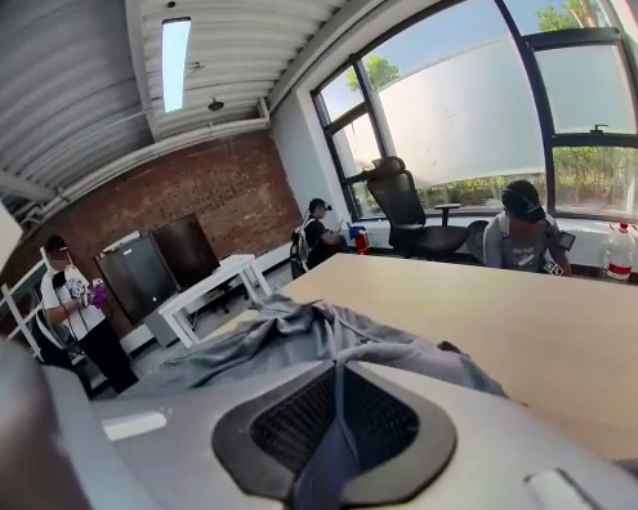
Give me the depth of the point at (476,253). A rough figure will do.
The point at (476,253) sits about 1.3m away.
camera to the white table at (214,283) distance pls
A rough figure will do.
1.3m, roughly.
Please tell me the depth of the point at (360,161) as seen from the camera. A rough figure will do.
About 2.5m from the camera.
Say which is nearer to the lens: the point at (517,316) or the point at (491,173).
The point at (517,316) is nearer.
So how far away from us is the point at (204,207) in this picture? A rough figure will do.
Close to 2.9m.
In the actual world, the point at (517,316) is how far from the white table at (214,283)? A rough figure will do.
Roughly 1.6m.
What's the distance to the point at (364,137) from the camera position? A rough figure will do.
Its depth is about 2.3m.
